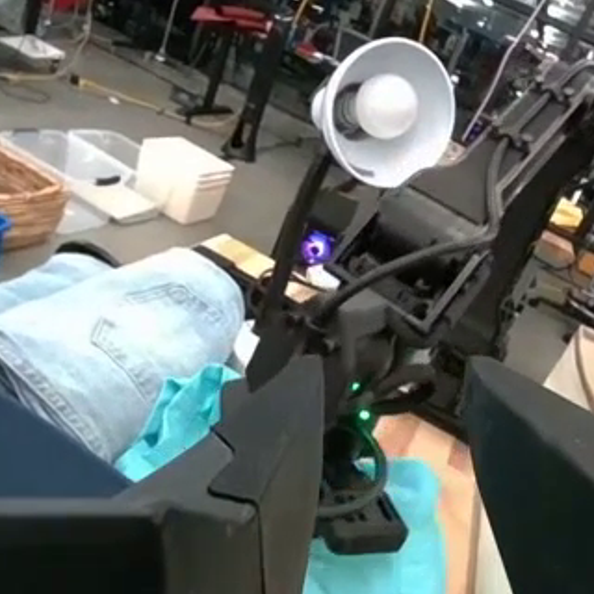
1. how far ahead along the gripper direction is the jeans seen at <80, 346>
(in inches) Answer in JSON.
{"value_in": 13.5}
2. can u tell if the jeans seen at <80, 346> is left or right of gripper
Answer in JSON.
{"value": "left"}
